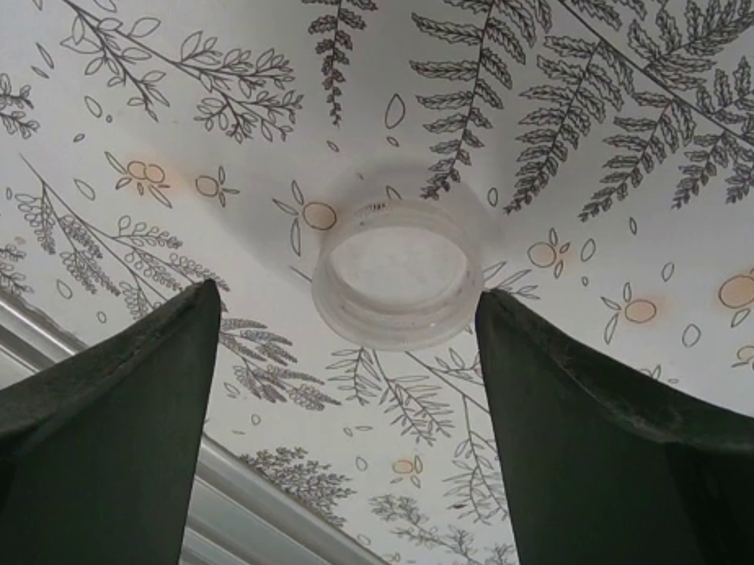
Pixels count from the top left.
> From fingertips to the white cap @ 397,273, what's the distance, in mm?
17 mm
